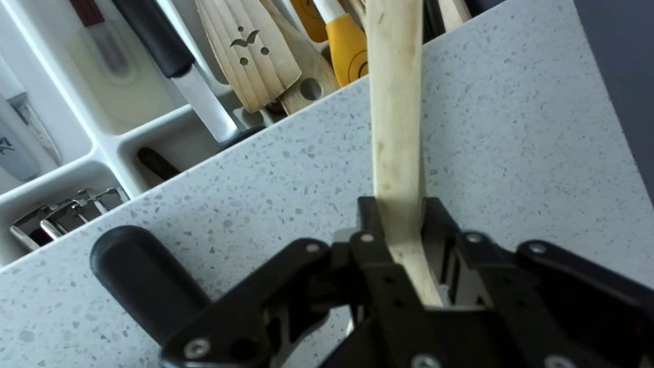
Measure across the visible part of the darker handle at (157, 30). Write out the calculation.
Actual size ~ 2.7 cm
Edges: (142, 41), (169, 22)
Apparent size = sqrt((169 - 142)**2 + (41 - 22)**2) = 33 px
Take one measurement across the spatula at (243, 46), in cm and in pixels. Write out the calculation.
Actual size ~ 5.6 cm
Edges: (217, 60), (277, 28)
Apparent size = sqrt((277 - 217)**2 + (60 - 28)**2) = 68 px
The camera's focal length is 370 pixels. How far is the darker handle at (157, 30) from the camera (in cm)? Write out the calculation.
Distance from the camera = focal length * actual size / apparent size = 370 * 2.7 / 33 = 30.3 cm
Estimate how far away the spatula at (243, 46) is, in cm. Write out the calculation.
Distance from the camera = focal length * actual size / apparent size = 370 * 5.6 / 68 = 30.5 cm
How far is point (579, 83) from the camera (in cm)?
29.5
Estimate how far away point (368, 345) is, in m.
0.08
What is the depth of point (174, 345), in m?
0.08
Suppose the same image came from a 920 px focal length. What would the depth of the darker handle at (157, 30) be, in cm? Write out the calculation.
Distance from the camera = focal length * actual size / apparent size = 920 * 2.7 / 33 = 75.3 cm
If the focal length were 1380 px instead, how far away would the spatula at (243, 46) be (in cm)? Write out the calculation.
Distance from the camera = focal length * actual size / apparent size = 1380 * 5.6 / 68 = 113.6 cm
